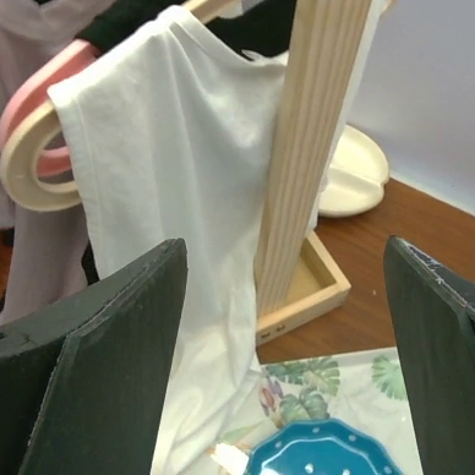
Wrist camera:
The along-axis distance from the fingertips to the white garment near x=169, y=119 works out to 128 mm.
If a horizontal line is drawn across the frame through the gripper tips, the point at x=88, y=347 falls below it.
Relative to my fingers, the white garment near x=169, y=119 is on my left.
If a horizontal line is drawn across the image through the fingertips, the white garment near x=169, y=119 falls above it.
